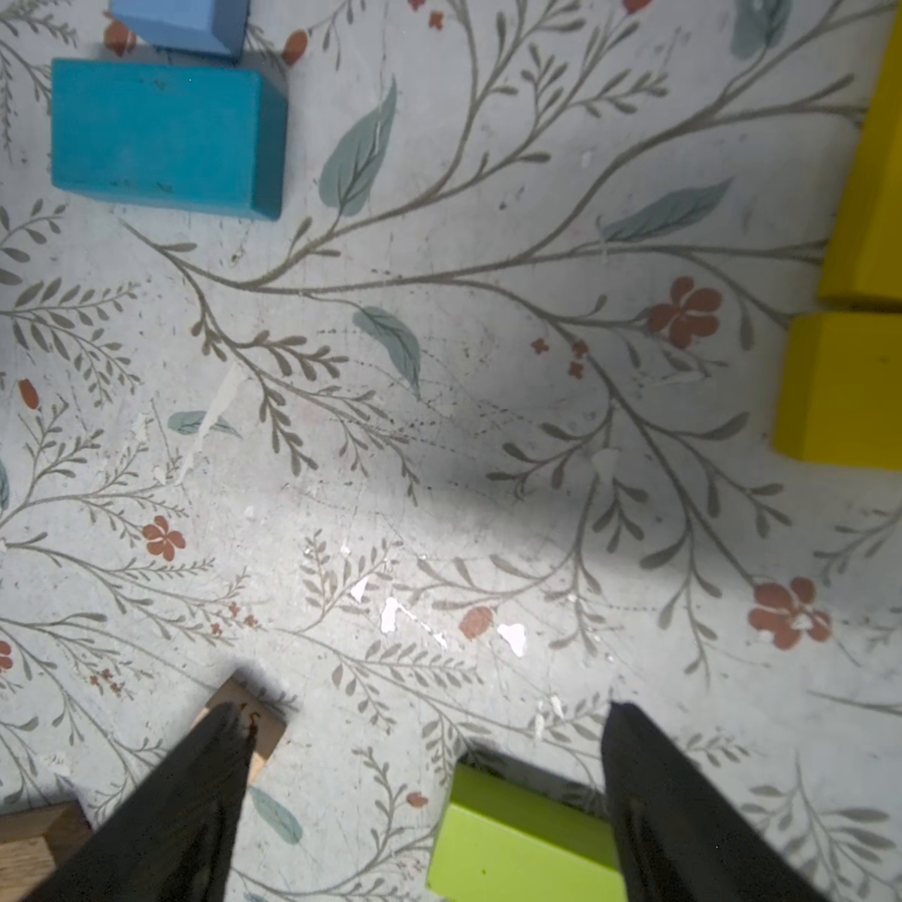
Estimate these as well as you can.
Q: The length of the teal block at pixel <163, 136> is what?
A: My estimate is 6.2 cm.
Q: What is the depth value of the teal block at pixel <163, 136>?
A: 12.8 cm, roughly.
